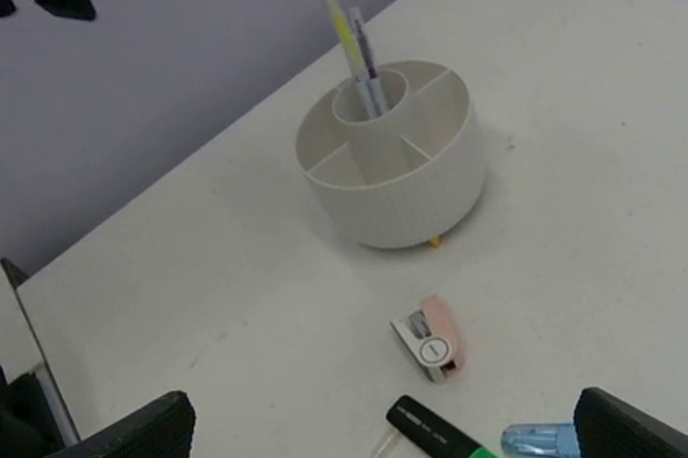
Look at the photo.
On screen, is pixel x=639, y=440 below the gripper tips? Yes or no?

Yes.

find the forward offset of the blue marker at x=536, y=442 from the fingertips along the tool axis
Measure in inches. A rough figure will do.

The along-axis distance from the fingertips to the blue marker at x=536, y=442 works out to 5 inches.

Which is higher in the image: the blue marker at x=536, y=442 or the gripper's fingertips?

In the image, the gripper's fingertips appear higher than the blue marker at x=536, y=442.

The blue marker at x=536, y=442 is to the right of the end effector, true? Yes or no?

Yes.

